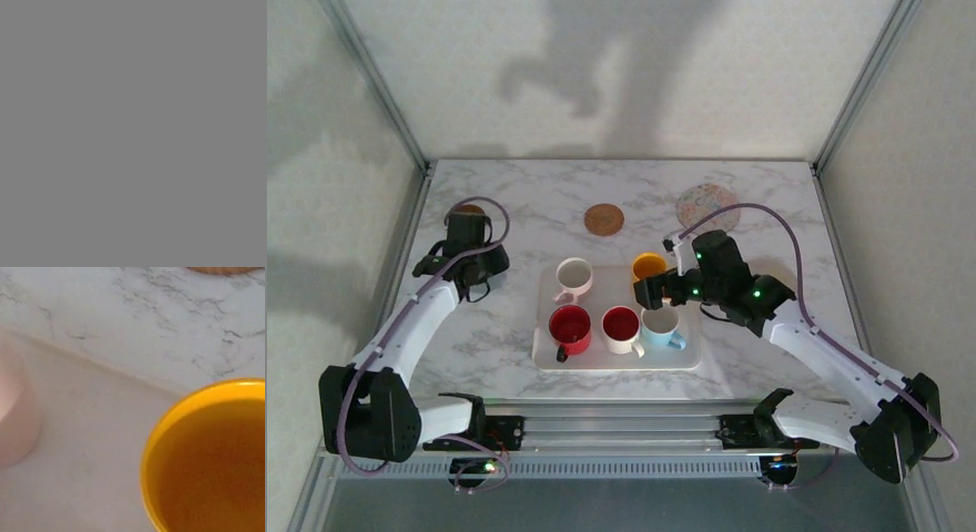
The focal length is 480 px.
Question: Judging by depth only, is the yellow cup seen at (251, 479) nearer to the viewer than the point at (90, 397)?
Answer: yes

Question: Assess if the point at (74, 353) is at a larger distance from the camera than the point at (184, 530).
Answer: yes

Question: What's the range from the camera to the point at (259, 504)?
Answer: around 28 cm

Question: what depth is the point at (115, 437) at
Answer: around 32 cm

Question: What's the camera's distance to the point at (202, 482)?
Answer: around 29 cm

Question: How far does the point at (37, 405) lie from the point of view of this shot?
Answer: around 32 cm

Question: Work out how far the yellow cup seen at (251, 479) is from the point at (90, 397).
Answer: around 12 cm

